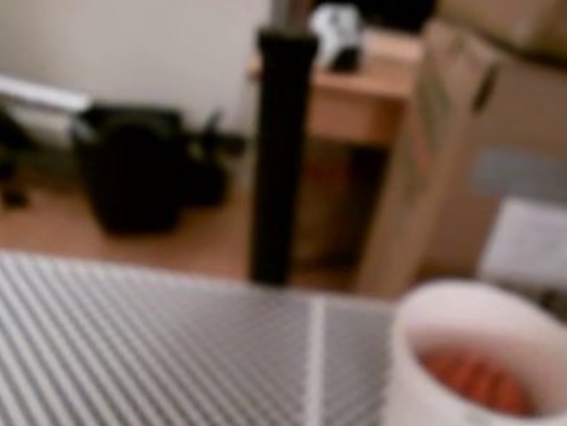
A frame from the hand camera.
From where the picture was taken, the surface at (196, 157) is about 1135 mm away.
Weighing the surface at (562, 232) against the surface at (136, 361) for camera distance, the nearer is the surface at (136, 361).
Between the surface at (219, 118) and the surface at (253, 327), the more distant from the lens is the surface at (219, 118).
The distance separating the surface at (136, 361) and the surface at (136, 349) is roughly 9 mm.
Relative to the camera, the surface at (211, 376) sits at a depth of 290 mm.
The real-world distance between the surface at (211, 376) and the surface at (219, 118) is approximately 907 mm.
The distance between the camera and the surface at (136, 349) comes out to 301 mm.
